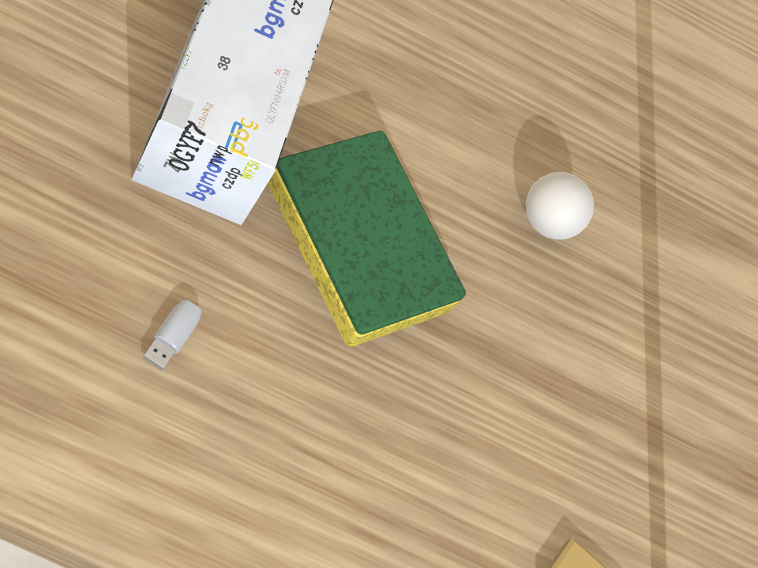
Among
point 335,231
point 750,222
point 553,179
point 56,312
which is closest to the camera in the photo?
point 56,312

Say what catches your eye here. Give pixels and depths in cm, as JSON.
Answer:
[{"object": "sponge", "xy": [365, 237], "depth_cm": 82.9}, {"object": "ball", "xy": [559, 205], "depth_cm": 87.2}]

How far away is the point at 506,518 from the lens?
817mm

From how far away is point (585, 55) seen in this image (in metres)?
0.975

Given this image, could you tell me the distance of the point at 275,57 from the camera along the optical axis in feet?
2.645

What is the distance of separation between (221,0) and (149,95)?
74mm

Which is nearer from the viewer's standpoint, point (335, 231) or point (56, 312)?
point (56, 312)

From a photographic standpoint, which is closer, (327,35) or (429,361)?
(429,361)

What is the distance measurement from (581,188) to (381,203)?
0.400 feet

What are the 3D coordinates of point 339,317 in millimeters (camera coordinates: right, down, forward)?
(-21, 18, 820)

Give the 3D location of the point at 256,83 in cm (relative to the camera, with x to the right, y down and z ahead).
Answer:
(-6.4, -10.5, 79.5)

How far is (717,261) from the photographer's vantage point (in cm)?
94.4

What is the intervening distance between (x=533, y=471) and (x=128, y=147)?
285mm

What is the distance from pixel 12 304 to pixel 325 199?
17.8 cm

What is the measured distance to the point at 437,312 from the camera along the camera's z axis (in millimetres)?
841

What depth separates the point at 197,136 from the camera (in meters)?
0.770

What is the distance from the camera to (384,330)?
0.823 meters

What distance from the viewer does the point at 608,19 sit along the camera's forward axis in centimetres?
99.6
